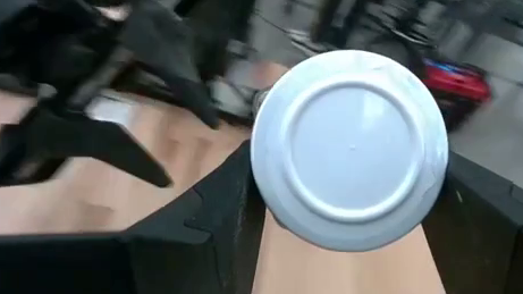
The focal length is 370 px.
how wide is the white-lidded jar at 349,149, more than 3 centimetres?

Yes.

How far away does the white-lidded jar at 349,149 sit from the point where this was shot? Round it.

Its depth is about 3 inches.

